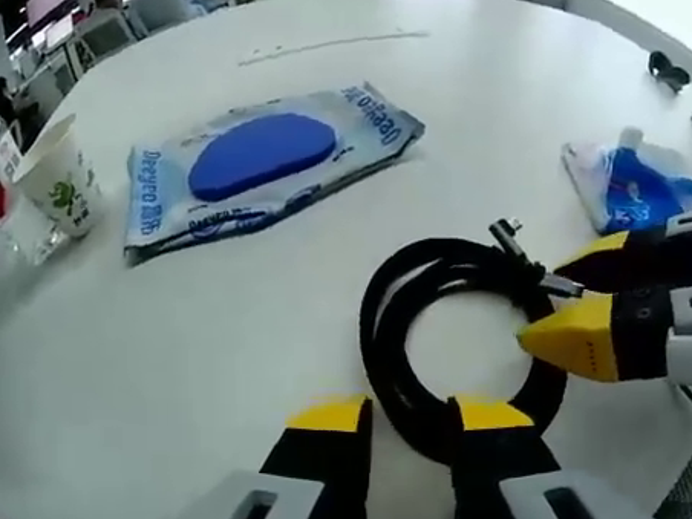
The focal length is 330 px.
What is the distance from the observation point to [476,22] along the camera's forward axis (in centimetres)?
49.5

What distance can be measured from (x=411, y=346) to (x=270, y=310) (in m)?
0.073

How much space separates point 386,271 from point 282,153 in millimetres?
118

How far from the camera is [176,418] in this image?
0.131m

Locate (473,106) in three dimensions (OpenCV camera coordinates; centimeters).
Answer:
(11.8, -15.0, 27.0)

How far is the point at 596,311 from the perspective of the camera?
8.4 centimetres

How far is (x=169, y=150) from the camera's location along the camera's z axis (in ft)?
0.763

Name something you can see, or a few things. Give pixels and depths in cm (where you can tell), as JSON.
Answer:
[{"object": "white round table", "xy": [228, 329], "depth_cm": 15.7}, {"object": "coiled black cable", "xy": [460, 352]}, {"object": "paper cup", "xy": [55, 195]}, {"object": "crumpled blue plastic packet", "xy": [634, 179], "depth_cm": 17.7}]

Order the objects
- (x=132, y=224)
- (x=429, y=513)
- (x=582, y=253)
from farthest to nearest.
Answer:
(x=132, y=224)
(x=582, y=253)
(x=429, y=513)

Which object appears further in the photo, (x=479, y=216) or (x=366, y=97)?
(x=366, y=97)

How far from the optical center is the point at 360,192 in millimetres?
206

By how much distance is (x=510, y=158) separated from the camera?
22.4 centimetres

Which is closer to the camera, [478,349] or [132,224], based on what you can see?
[478,349]

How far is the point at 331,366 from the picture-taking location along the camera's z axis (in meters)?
0.144

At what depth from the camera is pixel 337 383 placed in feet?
0.457

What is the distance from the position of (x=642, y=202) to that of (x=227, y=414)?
0.315 m

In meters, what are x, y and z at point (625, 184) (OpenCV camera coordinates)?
(0.216, -0.062, 0.179)

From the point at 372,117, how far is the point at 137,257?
0.652ft
